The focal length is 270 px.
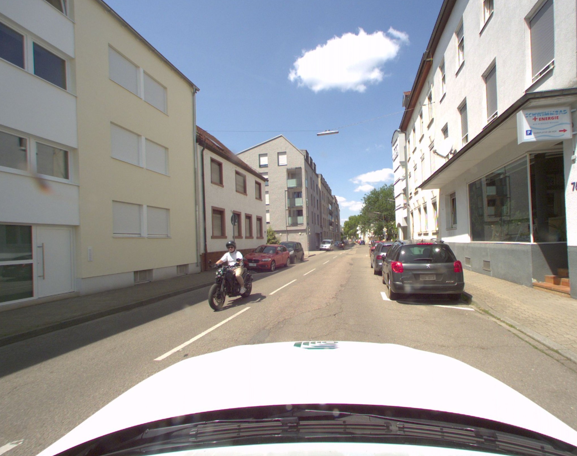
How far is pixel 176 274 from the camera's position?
1207cm

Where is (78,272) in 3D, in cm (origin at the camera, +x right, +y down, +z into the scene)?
(-639, 138, 900)

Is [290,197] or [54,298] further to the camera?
[290,197]

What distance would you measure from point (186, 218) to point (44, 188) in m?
6.08

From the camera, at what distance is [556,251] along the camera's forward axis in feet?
20.5

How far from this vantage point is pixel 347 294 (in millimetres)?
7148

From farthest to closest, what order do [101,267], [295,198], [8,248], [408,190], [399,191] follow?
[295,198], [399,191], [408,190], [101,267], [8,248]

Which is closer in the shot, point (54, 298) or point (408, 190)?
point (54, 298)

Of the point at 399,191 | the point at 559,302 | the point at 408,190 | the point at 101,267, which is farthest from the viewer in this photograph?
the point at 399,191

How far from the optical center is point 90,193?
30.9 feet

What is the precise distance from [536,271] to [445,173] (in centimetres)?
560

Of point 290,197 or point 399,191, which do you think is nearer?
point 399,191

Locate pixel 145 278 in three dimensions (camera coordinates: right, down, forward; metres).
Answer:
(-5.72, 2.04, 11.58)

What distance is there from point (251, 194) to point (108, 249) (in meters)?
12.5

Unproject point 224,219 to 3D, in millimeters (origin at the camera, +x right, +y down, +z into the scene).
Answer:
(-3844, -508, 17373)

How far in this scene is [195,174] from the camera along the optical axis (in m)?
14.9

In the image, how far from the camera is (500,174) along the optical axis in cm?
808

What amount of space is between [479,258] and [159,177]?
43.5 feet

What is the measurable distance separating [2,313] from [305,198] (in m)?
36.2

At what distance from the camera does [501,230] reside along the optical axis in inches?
336

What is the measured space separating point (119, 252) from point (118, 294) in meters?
2.39

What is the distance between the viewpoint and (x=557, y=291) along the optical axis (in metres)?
5.58

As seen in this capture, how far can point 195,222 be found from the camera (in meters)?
14.7
